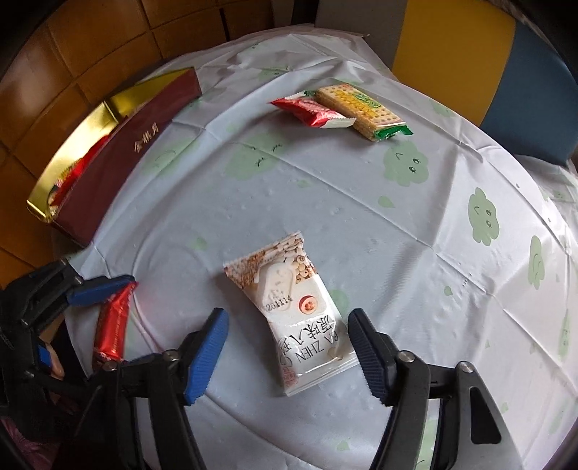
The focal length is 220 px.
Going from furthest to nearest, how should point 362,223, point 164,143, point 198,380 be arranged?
point 164,143
point 362,223
point 198,380

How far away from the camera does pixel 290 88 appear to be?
226 millimetres

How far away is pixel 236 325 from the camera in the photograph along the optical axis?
0.126m

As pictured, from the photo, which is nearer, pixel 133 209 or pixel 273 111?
pixel 133 209

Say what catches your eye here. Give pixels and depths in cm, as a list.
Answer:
- small red packet (311,110): 16.3 cm
- green-ended cracker pack (365,109): 17.0 cm
- white biscuit packet (296,311): 11.0 cm

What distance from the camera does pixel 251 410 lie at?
105 mm

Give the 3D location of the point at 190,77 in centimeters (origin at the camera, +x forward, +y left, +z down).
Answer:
(20.8, 13.1, -23.7)

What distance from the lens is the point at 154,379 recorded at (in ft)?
0.187

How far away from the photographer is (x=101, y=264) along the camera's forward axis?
0.152 metres

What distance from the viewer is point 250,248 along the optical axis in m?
0.144

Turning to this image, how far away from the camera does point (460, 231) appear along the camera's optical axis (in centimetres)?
14.1

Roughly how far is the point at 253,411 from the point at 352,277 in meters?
0.103

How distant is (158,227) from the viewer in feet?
0.514

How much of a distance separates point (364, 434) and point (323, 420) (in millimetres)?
29

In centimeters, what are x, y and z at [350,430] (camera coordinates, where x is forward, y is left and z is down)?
(9.7, -3.7, 10.5)

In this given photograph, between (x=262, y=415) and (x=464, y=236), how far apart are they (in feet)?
0.644

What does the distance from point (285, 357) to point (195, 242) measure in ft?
0.323

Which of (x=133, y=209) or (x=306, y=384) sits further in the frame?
(x=133, y=209)
